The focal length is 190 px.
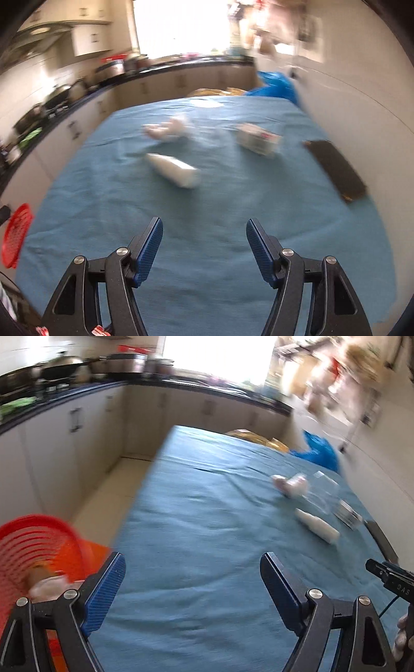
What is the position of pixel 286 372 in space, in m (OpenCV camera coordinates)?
(0.819, -1.296, 1.447)

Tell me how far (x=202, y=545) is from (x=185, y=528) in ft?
0.120

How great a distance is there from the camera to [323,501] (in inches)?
17.56

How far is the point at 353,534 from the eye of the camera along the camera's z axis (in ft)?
1.208

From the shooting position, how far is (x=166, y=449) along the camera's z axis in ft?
1.444

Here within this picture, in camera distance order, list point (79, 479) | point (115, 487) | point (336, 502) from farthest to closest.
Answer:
point (115, 487)
point (79, 479)
point (336, 502)

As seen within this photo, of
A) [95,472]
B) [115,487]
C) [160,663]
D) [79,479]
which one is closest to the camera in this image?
[160,663]

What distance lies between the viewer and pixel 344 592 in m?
0.228

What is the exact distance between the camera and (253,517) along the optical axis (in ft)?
1.057

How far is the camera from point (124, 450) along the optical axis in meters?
1.690

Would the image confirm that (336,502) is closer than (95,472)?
Yes

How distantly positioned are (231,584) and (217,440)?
1.544ft

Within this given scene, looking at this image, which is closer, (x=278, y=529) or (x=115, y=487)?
(x=278, y=529)

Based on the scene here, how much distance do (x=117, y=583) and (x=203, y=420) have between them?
63.60 inches

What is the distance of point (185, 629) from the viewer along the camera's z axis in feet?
0.517

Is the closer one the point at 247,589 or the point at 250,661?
the point at 250,661

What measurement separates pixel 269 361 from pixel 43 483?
2.203 meters

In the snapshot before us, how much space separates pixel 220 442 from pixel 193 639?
529 millimetres

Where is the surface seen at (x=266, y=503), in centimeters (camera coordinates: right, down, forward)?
(12.0, -0.1, 36.8)

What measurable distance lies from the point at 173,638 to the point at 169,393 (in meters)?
1.636

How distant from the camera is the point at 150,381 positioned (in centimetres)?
132.3

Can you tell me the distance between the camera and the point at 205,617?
17.3 centimetres

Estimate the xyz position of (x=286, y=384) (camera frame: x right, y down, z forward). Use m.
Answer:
(0.801, -1.159, 1.493)
